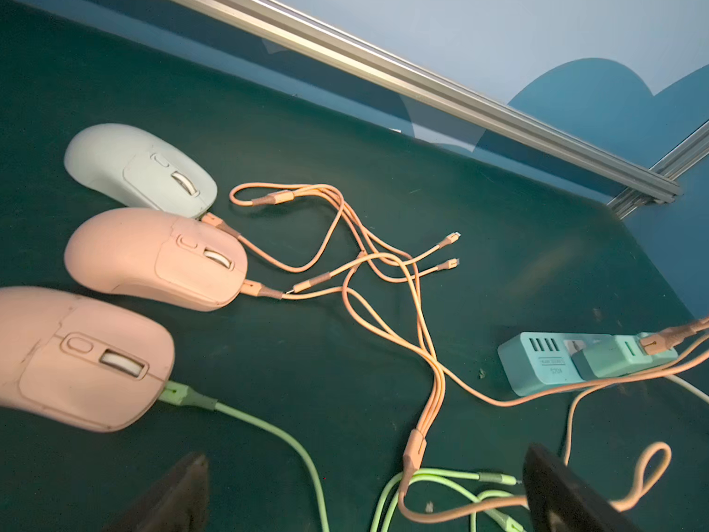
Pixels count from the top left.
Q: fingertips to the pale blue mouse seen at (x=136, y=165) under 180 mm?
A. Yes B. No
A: B. No
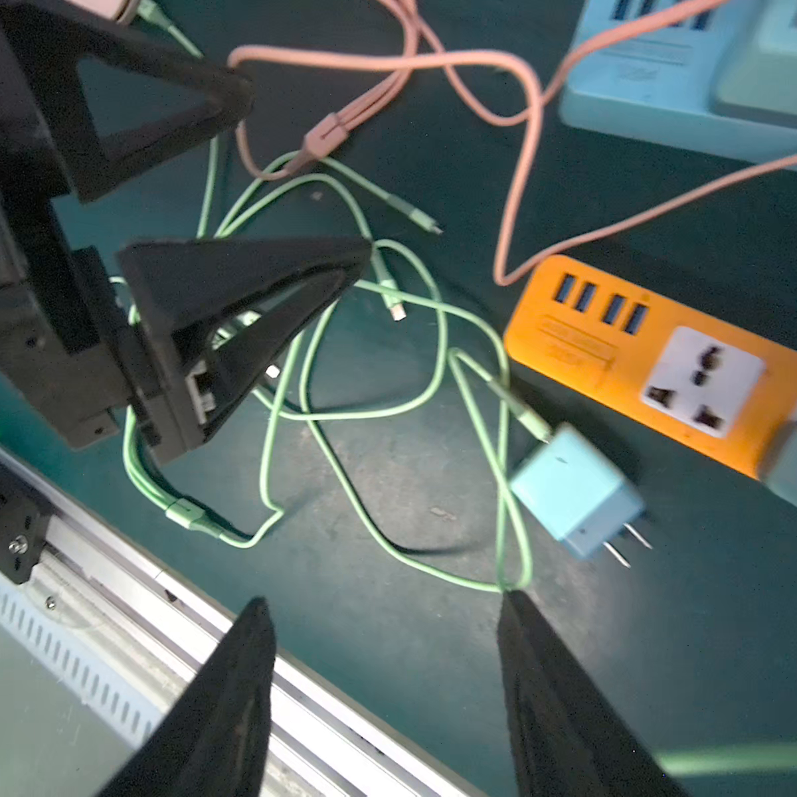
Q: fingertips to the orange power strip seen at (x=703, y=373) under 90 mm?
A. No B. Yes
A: A. No
